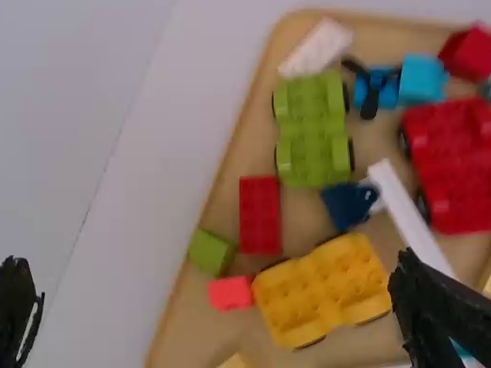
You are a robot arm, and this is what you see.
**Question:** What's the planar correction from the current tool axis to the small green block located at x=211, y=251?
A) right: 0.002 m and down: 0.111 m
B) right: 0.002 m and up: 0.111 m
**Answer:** A

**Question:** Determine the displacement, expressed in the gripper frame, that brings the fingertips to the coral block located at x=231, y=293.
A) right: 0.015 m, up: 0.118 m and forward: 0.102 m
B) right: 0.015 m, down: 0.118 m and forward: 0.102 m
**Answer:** B

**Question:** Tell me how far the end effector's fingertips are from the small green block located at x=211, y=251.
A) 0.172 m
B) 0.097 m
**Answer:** A

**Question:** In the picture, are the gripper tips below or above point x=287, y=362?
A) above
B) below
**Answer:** A

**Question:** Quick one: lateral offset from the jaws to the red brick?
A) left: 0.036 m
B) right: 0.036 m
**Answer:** B

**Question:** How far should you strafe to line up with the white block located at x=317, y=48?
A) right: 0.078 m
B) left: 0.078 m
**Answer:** A

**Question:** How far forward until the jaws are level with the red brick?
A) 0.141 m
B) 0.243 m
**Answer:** A

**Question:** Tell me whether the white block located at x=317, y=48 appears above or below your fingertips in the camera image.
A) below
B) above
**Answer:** B

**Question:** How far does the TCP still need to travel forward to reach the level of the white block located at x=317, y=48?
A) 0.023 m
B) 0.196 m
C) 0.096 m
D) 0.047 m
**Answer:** B

